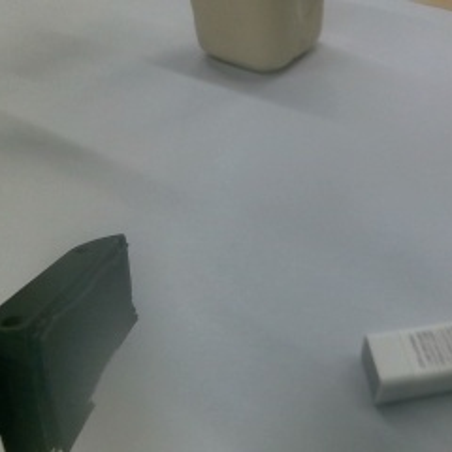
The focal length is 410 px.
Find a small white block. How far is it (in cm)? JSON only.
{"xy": [439, 360], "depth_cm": 13.7}
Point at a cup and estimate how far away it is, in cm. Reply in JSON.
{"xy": [257, 29], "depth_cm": 27.3}
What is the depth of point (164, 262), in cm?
19.2
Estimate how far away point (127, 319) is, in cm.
8.9
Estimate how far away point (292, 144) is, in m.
0.249
